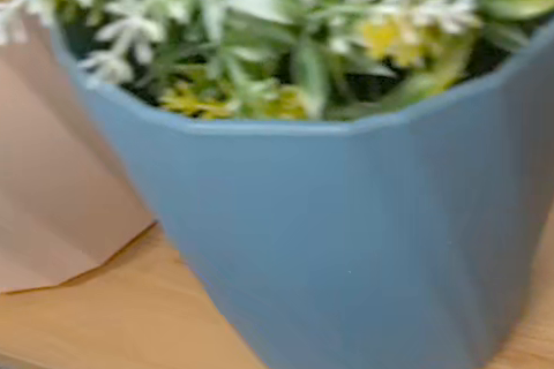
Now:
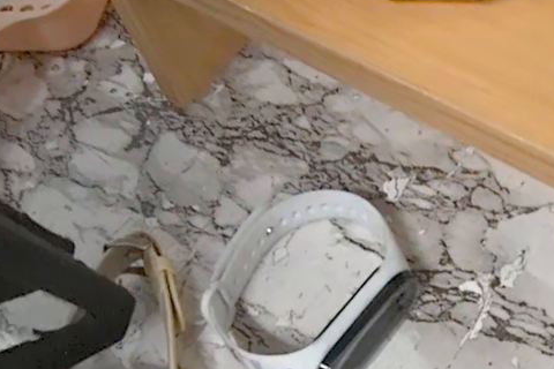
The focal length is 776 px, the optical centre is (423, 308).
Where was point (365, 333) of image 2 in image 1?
out of view
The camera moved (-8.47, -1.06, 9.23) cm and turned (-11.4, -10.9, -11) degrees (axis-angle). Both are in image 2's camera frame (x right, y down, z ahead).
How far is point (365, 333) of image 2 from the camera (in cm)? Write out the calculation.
Same point in image 1: out of view, so can't triangulate
Depth ~ 24.3 cm
